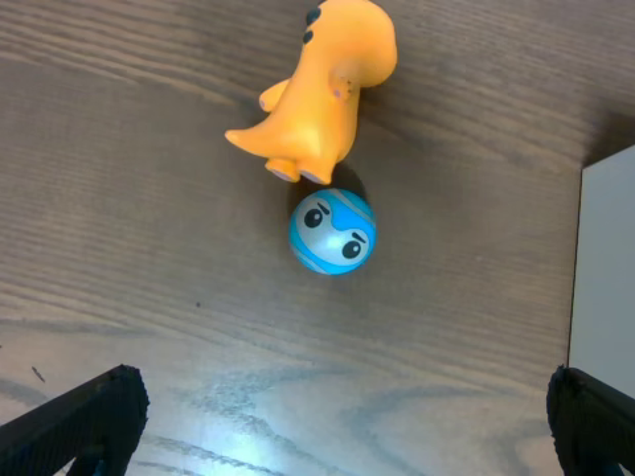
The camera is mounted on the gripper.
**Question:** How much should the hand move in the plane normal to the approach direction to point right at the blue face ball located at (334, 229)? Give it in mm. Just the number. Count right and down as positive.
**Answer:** (-4, 40)

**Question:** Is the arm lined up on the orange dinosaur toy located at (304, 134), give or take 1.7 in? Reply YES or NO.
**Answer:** YES

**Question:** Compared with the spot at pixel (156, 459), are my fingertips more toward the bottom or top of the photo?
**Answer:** top

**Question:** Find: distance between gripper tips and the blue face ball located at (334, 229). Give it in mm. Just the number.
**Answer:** 175

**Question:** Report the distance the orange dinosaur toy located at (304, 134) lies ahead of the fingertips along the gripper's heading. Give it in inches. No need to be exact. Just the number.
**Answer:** 8

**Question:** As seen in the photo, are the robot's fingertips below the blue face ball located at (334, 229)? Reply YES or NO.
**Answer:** YES

